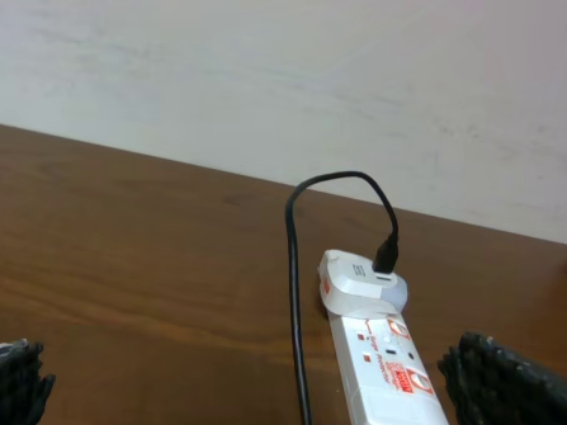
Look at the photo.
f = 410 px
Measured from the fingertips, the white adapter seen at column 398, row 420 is 22 centimetres away.
